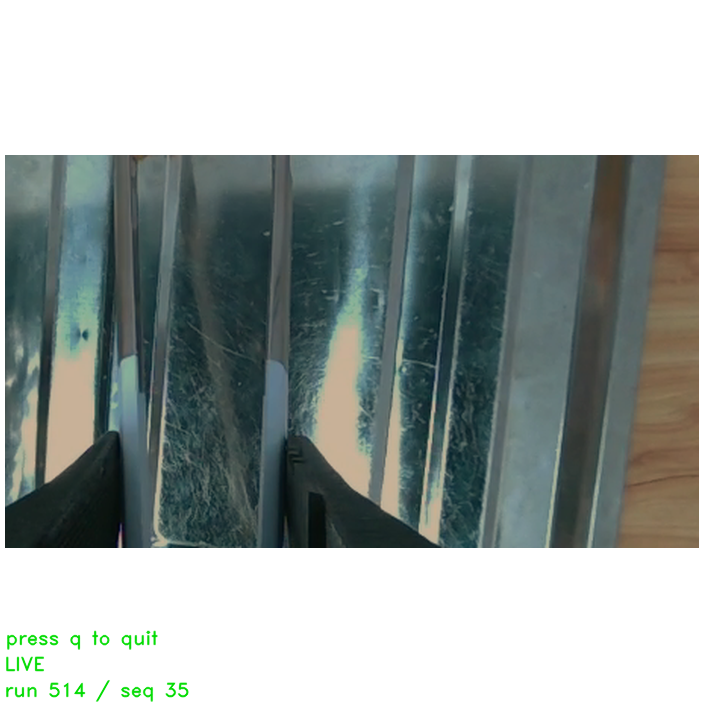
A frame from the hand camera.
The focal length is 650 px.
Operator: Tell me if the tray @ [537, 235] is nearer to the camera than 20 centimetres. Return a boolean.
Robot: false
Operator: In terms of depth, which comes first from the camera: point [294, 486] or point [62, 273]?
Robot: point [294, 486]
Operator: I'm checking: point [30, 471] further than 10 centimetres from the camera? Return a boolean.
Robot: true
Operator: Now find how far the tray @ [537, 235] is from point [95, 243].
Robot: 16.4 centimetres
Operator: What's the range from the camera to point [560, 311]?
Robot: 25.7 centimetres
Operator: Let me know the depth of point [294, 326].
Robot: 24.6 centimetres
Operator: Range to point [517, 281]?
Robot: 25.4 centimetres
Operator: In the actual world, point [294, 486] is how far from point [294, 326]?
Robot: 13.9 centimetres
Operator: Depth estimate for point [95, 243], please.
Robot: 23.5 centimetres
